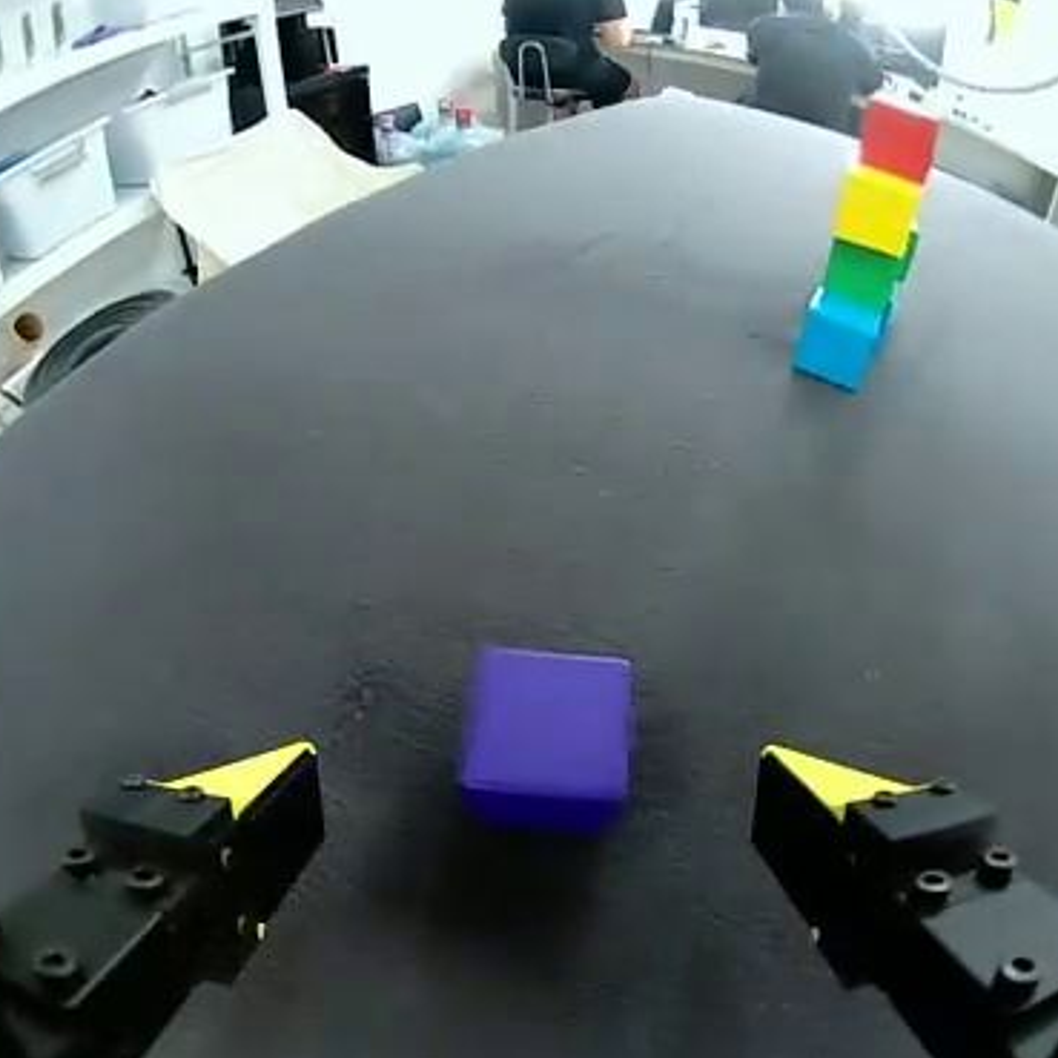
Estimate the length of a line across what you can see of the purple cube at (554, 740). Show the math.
True size ≈ 3.1 cm
Edge pixels: (469, 733), (629, 747)
Size in the image = √((629 − 469)² + (747 − 733)²) = 161 px
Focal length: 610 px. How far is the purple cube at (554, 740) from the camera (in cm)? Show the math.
Depth = focal length × true size / size in the image = 610 × 3.1 / 161 = 11.7 cm
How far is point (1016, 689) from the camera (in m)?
0.14
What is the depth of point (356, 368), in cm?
23.5
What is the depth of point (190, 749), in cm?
13.2
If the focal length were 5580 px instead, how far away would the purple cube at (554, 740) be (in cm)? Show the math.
Depth = focal length × true size / size in the image = 5580 × 3.1 / 161 = 107.4 cm
